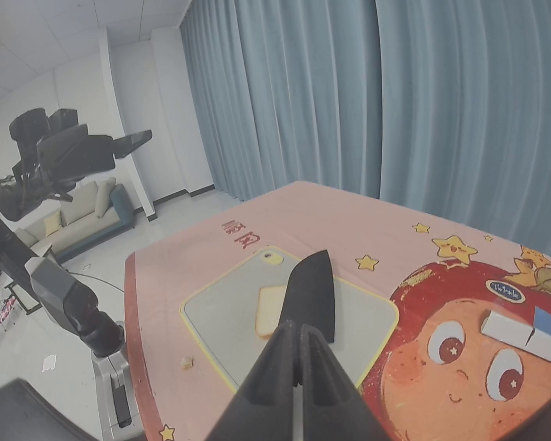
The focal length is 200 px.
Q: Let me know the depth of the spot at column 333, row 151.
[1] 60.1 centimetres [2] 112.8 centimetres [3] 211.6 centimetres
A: 2
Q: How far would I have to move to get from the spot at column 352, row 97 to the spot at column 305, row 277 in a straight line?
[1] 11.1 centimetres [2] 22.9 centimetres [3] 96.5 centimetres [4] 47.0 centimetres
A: 3
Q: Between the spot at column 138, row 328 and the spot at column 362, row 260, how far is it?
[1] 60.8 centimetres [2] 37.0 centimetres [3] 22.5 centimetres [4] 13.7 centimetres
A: 2
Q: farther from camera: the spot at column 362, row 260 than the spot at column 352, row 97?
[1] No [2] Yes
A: 1
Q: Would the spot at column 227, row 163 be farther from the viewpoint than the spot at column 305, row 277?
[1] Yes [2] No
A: 1
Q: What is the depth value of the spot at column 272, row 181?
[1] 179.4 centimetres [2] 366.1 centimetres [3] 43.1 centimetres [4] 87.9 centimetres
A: 1
